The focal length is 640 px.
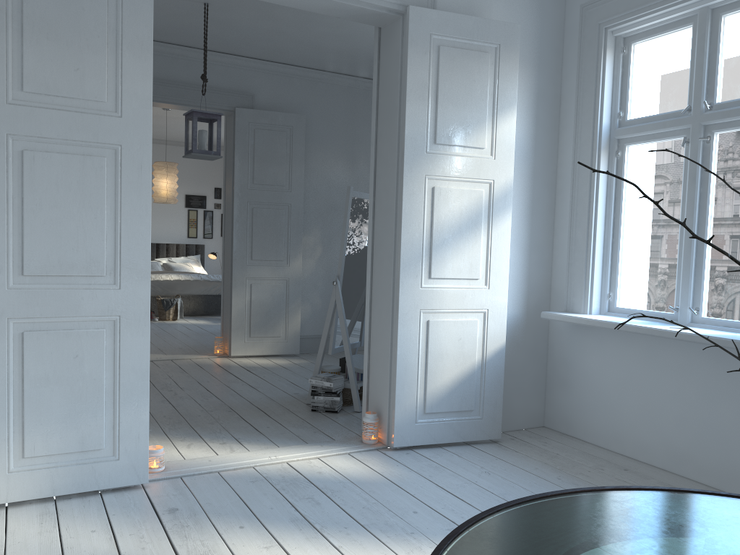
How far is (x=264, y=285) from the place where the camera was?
242 inches

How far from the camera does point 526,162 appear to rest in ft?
12.6

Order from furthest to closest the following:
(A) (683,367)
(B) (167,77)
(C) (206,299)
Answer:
1. (C) (206,299)
2. (B) (167,77)
3. (A) (683,367)

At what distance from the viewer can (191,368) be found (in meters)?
5.55

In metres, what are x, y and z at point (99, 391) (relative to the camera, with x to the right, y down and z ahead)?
(-1.14, 0.43, 2.71)

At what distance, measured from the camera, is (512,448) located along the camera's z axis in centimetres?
358

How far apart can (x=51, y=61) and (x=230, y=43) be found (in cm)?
325

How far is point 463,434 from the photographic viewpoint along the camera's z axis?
360 centimetres

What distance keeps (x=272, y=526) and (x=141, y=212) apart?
141cm

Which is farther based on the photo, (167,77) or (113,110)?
(167,77)

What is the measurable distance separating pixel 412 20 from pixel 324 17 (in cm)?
175

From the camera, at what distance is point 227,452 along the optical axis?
132 inches

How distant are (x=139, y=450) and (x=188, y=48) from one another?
407 centimetres

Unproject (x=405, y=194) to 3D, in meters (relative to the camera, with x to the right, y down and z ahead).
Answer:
(0.18, -0.50, 3.37)

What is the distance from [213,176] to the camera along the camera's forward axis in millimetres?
11529

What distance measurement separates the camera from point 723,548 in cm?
132

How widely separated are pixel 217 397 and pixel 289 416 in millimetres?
724

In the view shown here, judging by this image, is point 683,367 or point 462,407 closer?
point 683,367

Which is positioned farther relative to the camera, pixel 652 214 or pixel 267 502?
pixel 652 214

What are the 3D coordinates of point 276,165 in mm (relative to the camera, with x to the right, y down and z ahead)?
(-891, -1183, 6104)

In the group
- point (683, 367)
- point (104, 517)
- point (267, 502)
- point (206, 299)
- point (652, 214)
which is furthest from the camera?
point (206, 299)

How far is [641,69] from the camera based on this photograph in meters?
3.52

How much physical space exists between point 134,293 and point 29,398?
0.58 m
